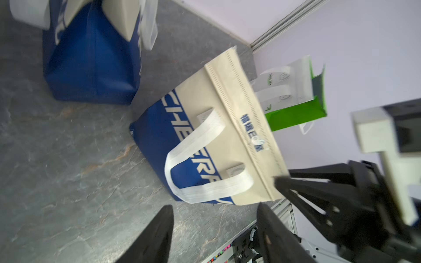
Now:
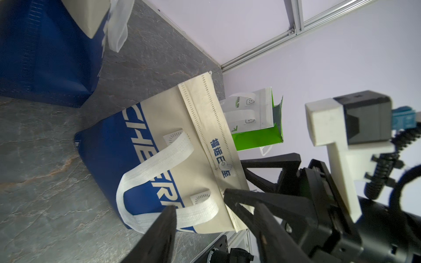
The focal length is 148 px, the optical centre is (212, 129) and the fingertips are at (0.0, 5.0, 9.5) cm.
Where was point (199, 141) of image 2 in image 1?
[230, 117]
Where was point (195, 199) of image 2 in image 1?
[230, 172]
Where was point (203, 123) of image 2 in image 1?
[232, 99]
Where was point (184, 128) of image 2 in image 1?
[214, 106]
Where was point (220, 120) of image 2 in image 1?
[248, 95]
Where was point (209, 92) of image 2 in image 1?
[235, 67]
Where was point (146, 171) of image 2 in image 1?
[186, 149]
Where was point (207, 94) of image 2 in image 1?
[233, 70]
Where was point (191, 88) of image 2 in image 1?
[217, 66]
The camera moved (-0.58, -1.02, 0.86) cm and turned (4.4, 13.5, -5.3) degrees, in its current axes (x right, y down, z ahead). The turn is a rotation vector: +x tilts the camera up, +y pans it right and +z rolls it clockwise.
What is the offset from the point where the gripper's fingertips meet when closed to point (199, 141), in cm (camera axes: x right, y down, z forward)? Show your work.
Match in image 1: (230, 117)
Lens distortion: small, but non-square pixels can throw off triangulation
Estimated depth ~ 15.6 cm
Right of the camera ~ -1.3 cm
Down from the camera ~ 1.1 cm
Offset = (right, down, depth) - fingertips = (-1.3, 1.1, 15.6) - (0.0, 5.0, 9.5) = (-1.3, -3.9, 6.1) cm
If I closed now, would that point be between the fingertips? no
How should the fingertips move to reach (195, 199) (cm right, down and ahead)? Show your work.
Match in image 1: (230, 172)
Lens distortion: small, but non-square pixels can throw off triangulation
Estimated depth ~ 17.2 cm
Right of the camera ~ -2.0 cm
Down from the camera ~ 7.6 cm
Offset = (right, down, depth) - fingertips = (-2.0, 7.6, 17.2) - (0.0, 5.0, 9.5) = (-2.0, 2.6, 7.7) cm
If I closed now, would that point be between the fingertips? no
